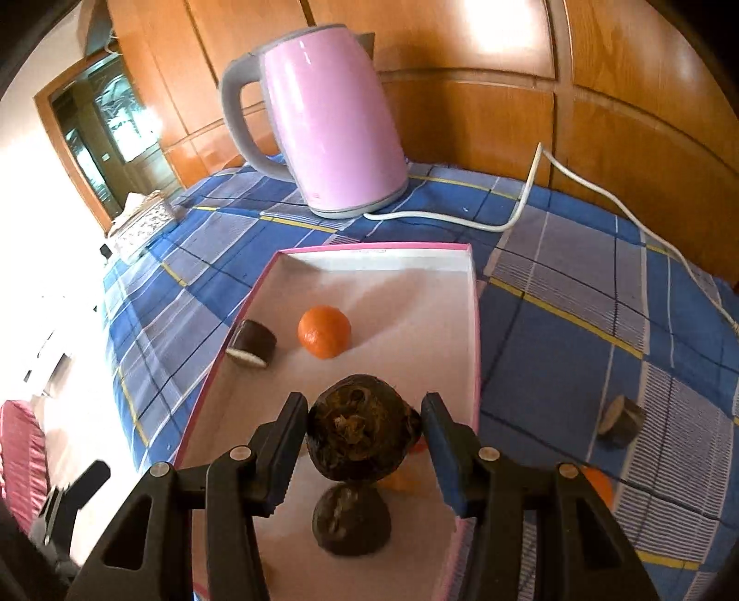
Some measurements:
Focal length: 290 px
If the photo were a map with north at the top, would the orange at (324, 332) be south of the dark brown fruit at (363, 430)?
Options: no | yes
no
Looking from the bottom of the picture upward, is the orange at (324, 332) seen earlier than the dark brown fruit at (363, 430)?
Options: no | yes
no
